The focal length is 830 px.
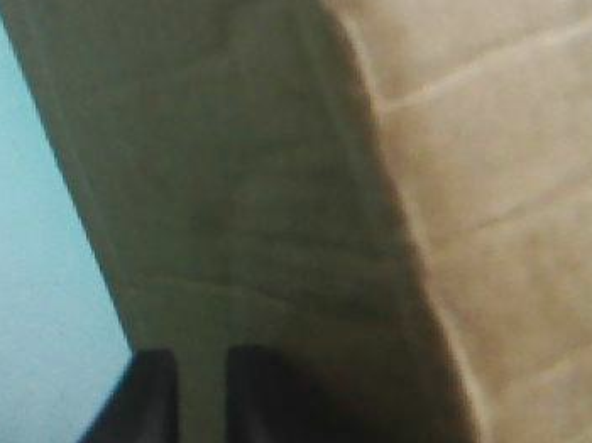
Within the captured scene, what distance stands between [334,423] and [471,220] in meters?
0.035

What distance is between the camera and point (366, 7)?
0.255 feet

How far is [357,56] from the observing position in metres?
0.079

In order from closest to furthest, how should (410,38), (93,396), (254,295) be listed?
(410,38) < (254,295) < (93,396)

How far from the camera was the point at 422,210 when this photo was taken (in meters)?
0.083

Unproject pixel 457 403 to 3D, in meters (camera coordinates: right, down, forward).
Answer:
(0.016, 0.018, 0.088)

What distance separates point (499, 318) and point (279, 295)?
29mm

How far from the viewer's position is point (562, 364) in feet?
0.305

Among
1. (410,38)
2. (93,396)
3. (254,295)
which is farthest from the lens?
(93,396)

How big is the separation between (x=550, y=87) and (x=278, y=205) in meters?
0.032

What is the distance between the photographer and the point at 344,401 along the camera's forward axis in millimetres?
103

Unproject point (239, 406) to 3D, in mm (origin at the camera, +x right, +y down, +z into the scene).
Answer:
(-7, 22, 99)

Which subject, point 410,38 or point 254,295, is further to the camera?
point 254,295

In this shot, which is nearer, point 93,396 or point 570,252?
point 570,252

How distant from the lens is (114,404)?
0.097m

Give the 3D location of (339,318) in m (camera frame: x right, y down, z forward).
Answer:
(0.005, 0.011, 0.097)

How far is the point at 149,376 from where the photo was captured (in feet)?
0.342

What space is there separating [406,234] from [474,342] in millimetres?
14

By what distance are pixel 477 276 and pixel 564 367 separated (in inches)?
0.61

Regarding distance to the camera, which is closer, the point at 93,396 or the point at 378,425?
the point at 378,425

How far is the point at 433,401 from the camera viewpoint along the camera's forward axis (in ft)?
0.293

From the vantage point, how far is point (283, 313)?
10.7cm

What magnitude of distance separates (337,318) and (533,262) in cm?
2.2
